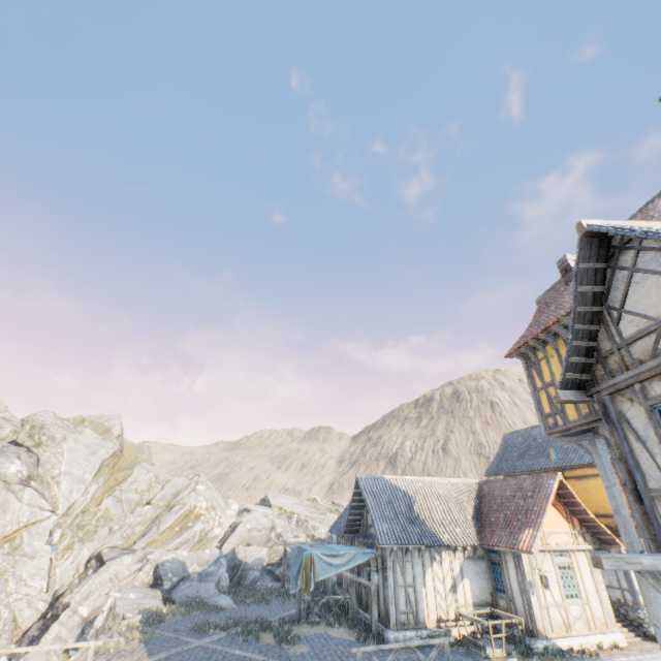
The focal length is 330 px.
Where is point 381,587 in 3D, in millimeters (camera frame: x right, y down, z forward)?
(2302, 11557, 14883)

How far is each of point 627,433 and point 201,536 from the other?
2757cm

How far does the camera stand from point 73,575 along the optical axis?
2062 cm

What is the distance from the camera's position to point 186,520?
2539 cm

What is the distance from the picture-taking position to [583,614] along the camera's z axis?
541 inches

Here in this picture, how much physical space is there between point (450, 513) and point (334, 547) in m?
6.30

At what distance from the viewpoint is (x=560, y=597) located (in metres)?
13.8

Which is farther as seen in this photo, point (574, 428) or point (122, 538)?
point (122, 538)

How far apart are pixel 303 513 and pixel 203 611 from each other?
20965 millimetres

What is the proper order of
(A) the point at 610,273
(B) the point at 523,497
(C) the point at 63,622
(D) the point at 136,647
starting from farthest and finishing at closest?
(C) the point at 63,622, (B) the point at 523,497, (D) the point at 136,647, (A) the point at 610,273

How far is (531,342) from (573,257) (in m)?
4.04

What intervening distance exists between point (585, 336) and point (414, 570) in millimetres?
13248

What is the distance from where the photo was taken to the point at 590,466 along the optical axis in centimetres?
1703

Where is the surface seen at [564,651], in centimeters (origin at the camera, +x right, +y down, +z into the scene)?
(878, 1204, 1241)

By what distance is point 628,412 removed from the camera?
6441 mm

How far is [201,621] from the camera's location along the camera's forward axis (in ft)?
51.7

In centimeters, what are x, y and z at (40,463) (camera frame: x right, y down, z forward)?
(-2128, 975, 2428)

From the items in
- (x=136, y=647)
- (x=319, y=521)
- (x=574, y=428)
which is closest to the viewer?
(x=574, y=428)

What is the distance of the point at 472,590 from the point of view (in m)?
15.2

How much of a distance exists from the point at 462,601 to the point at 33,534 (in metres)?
25.2

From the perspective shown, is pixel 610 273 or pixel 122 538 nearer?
pixel 610 273

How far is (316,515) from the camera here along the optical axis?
120 ft

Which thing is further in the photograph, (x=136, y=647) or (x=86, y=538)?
(x=86, y=538)
